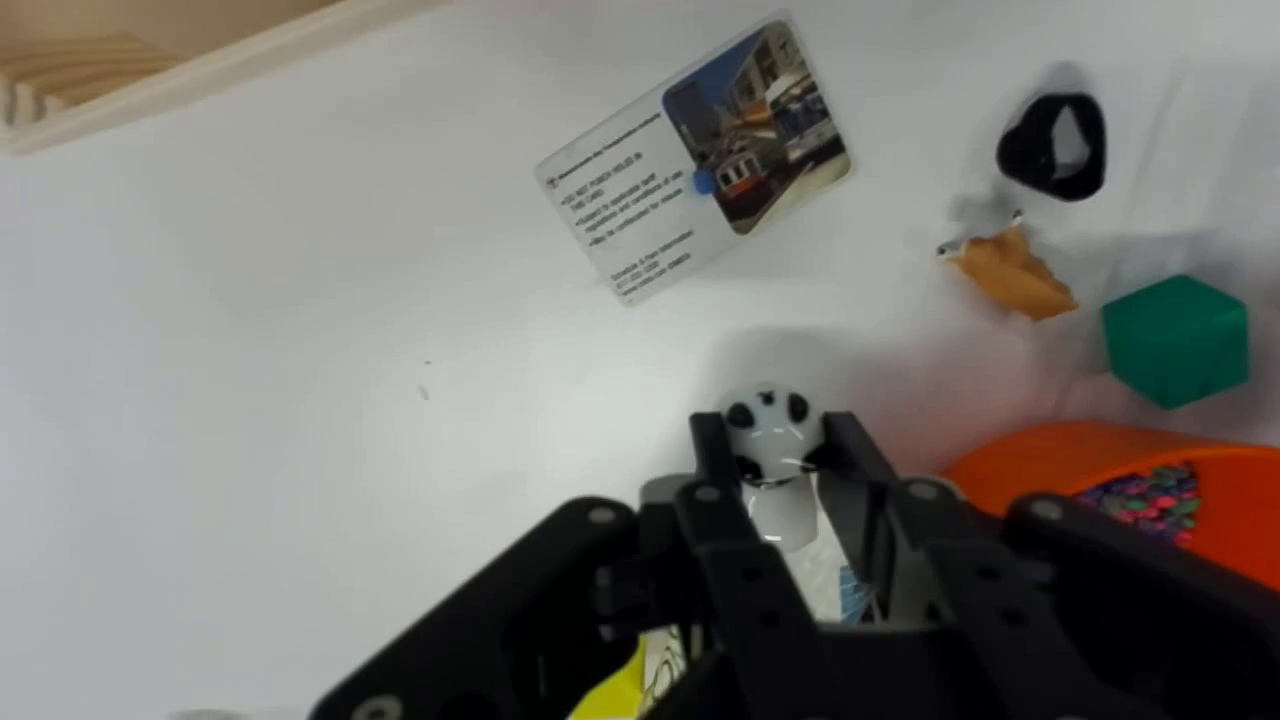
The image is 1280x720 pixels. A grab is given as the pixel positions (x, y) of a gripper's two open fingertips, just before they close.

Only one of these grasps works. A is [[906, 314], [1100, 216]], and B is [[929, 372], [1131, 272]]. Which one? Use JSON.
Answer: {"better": "A", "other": "blocked"}

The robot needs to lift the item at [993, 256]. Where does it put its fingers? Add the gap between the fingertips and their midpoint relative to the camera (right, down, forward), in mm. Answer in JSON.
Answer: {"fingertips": [[945, 312], [1070, 233]], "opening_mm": 45, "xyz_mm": [119, -30, 241]}

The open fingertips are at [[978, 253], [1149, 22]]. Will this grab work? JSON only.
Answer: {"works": false, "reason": "blocked"}

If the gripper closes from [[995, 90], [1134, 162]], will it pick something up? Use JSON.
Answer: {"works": true}

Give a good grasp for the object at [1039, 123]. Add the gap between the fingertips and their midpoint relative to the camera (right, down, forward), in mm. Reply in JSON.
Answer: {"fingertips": [[972, 116], [1124, 186]], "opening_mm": 58, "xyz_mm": [124, -65, 224]}

